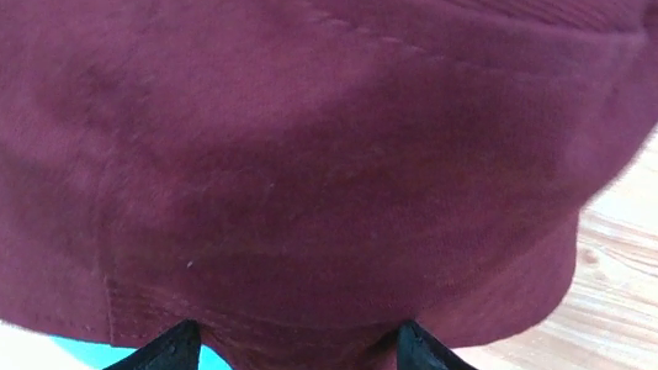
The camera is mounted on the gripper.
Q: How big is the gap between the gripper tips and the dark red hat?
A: 2.2in.
